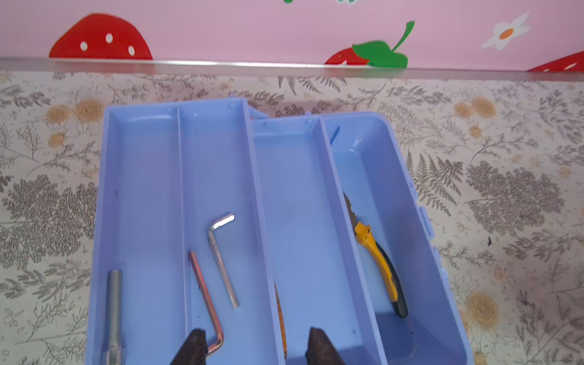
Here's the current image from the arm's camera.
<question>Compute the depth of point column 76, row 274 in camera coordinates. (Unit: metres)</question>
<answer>0.282 metres</answer>
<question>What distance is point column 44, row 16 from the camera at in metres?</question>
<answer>0.342 metres</answer>
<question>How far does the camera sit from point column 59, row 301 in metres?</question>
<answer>0.268 metres</answer>
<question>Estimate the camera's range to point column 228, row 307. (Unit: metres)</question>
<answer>0.200 metres</answer>
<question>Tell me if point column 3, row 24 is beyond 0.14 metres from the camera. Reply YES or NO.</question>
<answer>YES</answer>
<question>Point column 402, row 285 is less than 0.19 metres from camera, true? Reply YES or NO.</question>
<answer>NO</answer>
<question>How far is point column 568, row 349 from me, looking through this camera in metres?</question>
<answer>0.366 metres</answer>
